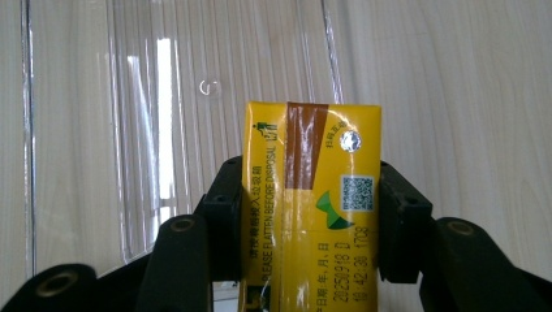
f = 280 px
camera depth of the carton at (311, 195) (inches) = 3
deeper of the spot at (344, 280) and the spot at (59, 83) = spot at (59, 83)
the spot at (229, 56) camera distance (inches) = 9
